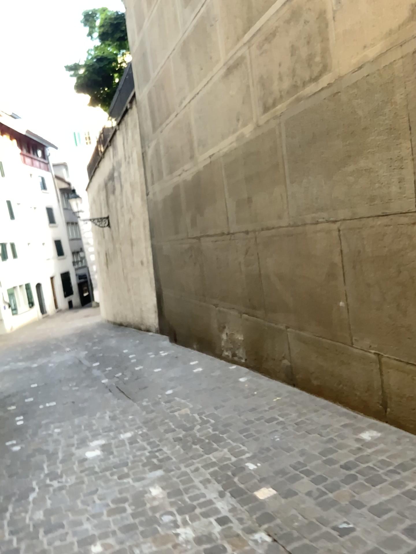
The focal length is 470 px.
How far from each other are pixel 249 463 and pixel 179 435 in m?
0.86

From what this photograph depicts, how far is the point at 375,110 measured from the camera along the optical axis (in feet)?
8.98

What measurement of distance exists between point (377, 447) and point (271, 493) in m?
0.72

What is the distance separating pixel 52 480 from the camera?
310cm

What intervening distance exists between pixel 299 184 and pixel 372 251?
95cm

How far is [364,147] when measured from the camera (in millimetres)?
2871

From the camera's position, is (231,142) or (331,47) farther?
(231,142)

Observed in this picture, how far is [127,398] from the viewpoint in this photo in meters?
4.91

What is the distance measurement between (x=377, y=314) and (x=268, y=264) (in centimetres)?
150

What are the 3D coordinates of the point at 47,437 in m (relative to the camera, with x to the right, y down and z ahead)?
(-1.37, 1.43, 4.01)

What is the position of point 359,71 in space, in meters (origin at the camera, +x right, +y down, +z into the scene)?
(0.92, -1.21, 2.81)

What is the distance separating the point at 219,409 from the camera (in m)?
4.05

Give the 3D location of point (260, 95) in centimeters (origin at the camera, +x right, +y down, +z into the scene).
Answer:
(46, -152, 404)

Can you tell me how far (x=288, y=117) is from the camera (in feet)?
12.0

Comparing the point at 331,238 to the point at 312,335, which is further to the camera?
the point at 312,335

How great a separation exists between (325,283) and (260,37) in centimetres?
214

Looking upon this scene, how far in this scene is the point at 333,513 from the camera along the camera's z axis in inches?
87.4

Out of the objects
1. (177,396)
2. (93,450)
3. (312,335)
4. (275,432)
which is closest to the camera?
(275,432)

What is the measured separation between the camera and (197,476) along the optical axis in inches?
112

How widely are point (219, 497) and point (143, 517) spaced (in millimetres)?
418

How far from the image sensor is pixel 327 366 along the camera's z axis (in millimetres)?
3695

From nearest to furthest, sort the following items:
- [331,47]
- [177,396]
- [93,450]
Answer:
1. [331,47]
2. [93,450]
3. [177,396]

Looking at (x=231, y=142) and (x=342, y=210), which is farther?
(x=231, y=142)
